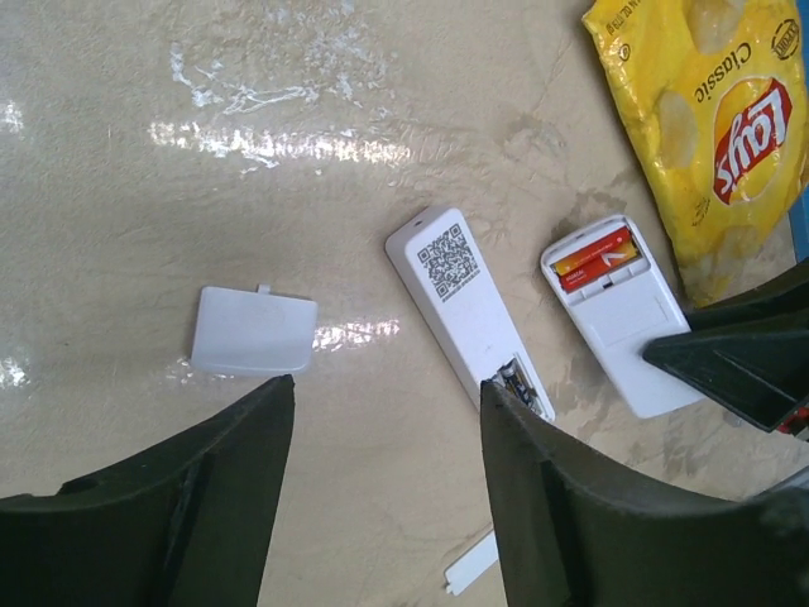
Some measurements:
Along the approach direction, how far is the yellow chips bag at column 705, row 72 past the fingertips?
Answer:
234 mm more.
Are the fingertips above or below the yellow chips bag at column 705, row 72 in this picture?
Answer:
The fingertips appear below the yellow chips bag at column 705, row 72 in the picture.
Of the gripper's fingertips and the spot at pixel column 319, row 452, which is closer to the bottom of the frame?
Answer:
The spot at pixel column 319, row 452 is nearer the bottom of the frame than the gripper's fingertips.
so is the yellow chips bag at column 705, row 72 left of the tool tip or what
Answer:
No
